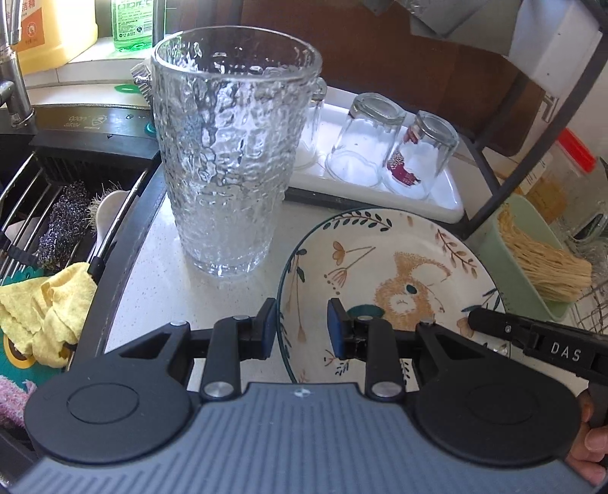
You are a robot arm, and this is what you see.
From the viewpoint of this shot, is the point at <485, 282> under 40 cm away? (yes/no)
Yes

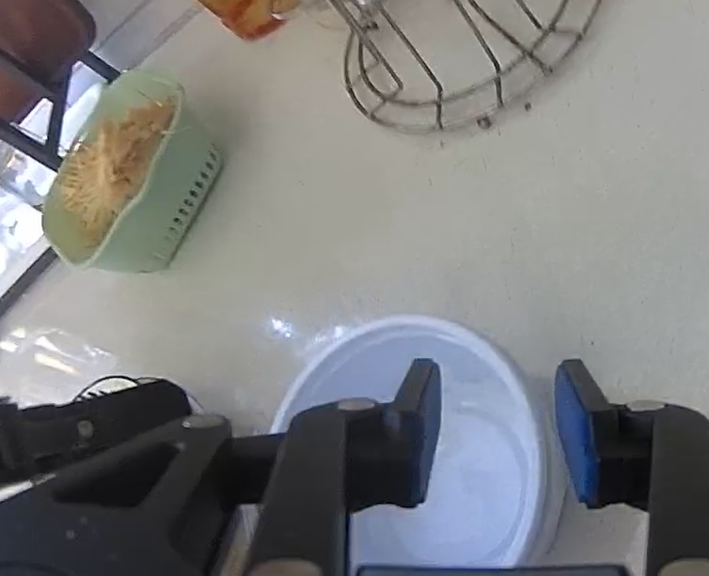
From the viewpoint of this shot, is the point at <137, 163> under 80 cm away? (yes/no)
Yes

